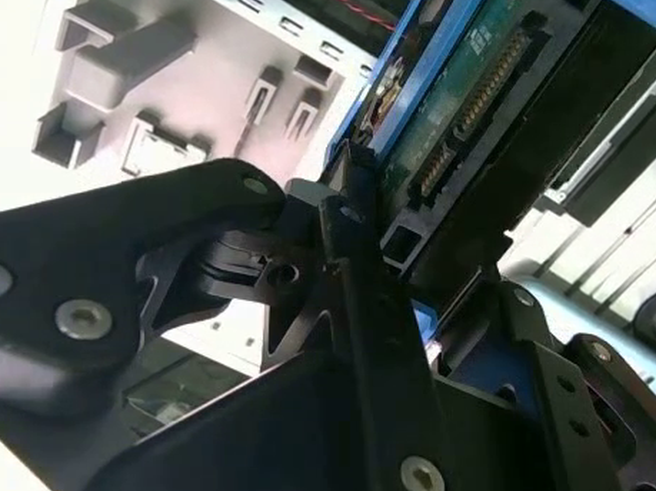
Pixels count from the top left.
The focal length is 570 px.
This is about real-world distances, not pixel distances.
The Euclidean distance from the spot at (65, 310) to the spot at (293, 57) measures 407 mm.
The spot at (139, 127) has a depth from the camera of 482 mm.
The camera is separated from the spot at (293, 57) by 446 mm.
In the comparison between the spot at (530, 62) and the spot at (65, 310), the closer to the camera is the spot at (65, 310).
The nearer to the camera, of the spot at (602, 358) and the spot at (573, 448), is the spot at (573, 448).
